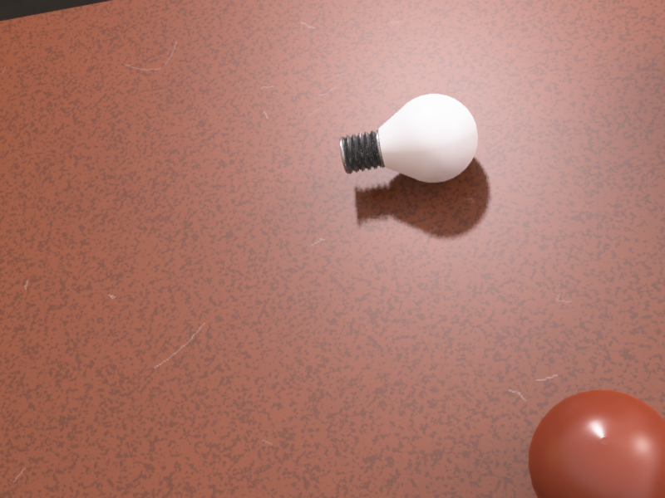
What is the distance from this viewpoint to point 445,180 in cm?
32.3

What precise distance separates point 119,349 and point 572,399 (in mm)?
160

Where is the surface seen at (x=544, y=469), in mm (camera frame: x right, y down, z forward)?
(55, 57, 243)

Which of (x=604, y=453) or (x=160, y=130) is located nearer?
(x=604, y=453)

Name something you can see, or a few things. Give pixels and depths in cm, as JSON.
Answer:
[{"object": "bulb", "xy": [417, 141], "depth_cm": 31.1}]

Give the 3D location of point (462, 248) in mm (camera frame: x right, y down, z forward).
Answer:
(44, 0, 317)

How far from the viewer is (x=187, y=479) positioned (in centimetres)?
30.0

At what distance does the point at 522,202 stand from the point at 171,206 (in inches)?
5.15

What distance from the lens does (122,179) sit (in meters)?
0.369

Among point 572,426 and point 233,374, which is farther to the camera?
point 233,374

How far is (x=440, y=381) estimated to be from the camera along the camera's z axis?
0.296 m

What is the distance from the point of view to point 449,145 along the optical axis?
1.017 ft

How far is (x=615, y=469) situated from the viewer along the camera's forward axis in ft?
0.762

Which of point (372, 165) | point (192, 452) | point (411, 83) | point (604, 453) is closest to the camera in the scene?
point (604, 453)

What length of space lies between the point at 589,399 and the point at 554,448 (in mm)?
16

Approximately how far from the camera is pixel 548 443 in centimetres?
24.4

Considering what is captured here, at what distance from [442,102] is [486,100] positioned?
0.126 ft

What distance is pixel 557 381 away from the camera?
287mm
